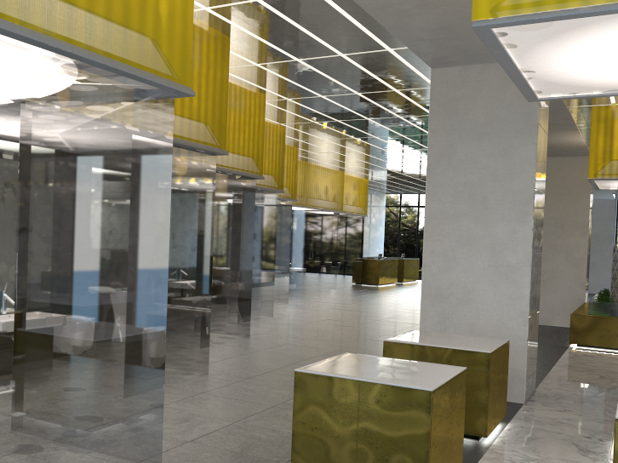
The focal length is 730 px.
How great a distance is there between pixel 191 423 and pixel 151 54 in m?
4.84

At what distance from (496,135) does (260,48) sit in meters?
4.29

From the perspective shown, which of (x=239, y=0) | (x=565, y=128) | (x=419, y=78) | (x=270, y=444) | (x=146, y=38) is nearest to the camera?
(x=146, y=38)

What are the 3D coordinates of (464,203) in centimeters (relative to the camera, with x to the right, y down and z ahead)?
(243, -44, 1281)

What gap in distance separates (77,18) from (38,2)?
46cm

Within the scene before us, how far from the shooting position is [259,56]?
46.5ft

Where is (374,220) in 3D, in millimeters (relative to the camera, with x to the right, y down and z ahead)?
(4132, -753, 51517)

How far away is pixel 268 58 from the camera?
47.0 ft

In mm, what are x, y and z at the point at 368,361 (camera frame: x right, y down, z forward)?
(594, 1391, 8118)

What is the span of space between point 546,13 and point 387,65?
9215mm

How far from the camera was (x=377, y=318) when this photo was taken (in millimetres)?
24362

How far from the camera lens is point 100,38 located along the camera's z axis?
6.00 m

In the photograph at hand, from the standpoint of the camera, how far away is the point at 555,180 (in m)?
25.6

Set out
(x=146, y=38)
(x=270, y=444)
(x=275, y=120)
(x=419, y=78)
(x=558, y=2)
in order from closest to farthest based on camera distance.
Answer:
(x=558, y=2) → (x=146, y=38) → (x=270, y=444) → (x=419, y=78) → (x=275, y=120)

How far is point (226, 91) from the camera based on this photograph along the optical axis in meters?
12.7

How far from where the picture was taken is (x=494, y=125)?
41.6 ft

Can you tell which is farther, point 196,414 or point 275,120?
point 275,120

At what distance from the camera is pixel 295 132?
79.4 feet

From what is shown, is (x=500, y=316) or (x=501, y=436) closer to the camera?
(x=501, y=436)

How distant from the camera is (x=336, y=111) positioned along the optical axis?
66.4 feet

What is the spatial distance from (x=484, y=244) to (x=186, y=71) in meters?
6.88

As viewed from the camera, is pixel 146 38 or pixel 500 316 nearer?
pixel 146 38

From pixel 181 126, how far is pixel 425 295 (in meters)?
4.99
